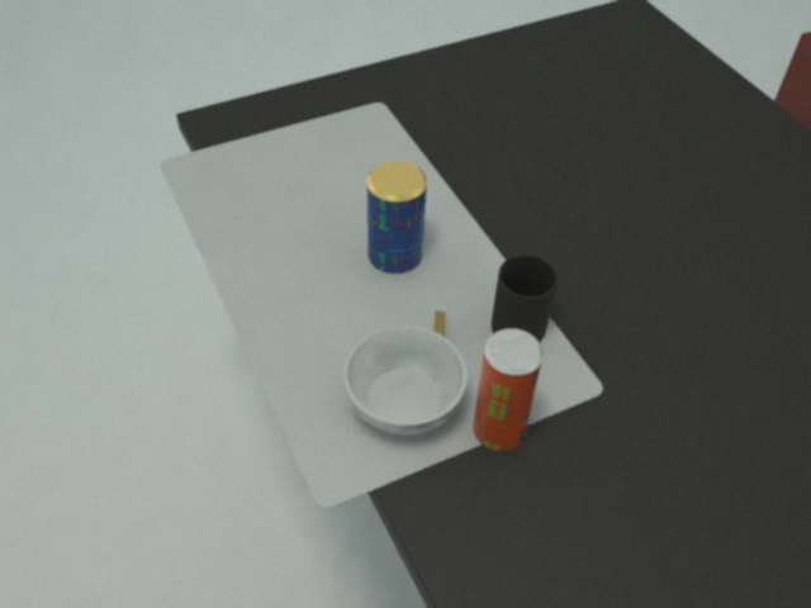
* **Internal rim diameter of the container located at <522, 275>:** 2.3 inches
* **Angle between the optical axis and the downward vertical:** 41°
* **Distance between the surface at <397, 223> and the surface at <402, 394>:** 7.5 inches
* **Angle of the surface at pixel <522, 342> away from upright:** 90°
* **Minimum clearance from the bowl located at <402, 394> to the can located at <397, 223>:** 4.6 inches
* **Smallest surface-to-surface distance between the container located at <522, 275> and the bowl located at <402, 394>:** 2.8 inches
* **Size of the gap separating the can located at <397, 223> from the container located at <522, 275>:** 4.3 inches
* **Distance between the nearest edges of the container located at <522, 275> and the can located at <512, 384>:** 3.3 inches
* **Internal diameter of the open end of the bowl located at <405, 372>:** 4.5 inches
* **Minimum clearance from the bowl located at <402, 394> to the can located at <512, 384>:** 0.5 inches
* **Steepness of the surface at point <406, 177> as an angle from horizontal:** 0°
